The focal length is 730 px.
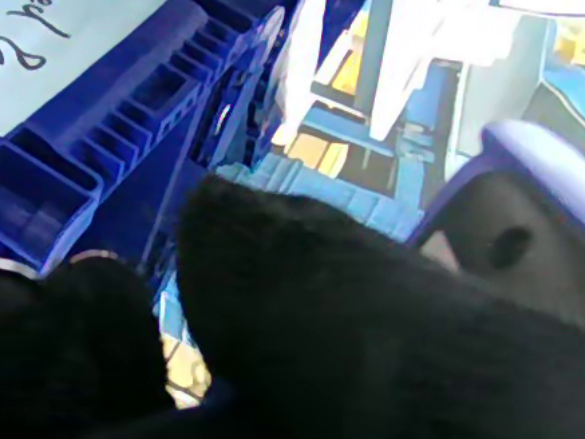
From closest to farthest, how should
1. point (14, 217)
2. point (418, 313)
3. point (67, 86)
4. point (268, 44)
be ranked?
point (418, 313)
point (14, 217)
point (67, 86)
point (268, 44)

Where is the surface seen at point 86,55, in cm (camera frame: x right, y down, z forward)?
(-8.3, -6.7, 29.3)

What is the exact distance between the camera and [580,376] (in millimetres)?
78

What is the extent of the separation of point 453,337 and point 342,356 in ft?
0.04

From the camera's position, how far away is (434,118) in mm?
707

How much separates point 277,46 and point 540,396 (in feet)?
1.16

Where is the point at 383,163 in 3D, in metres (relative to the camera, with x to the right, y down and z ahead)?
(0.071, -0.045, 0.674)

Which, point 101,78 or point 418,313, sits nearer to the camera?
point 418,313

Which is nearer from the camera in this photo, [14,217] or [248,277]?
[248,277]

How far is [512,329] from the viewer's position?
0.265 feet

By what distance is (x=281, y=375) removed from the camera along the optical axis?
8.3cm

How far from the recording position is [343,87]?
2.354 feet

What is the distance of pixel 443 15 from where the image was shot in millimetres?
775

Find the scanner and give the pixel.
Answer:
(580,250)

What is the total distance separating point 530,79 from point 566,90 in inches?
1.20

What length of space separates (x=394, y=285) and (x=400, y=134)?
619 millimetres

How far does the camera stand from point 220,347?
0.295ft

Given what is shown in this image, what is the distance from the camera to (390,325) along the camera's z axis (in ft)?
0.27
